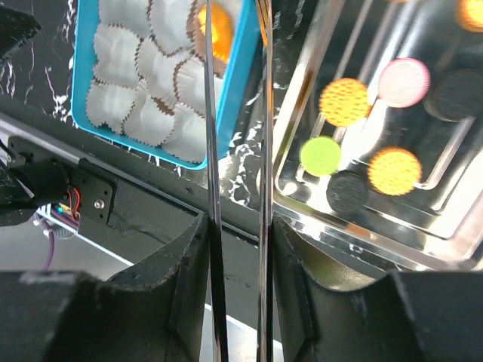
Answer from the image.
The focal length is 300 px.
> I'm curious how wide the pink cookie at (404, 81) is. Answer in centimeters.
Best guess: 4.5 centimeters.
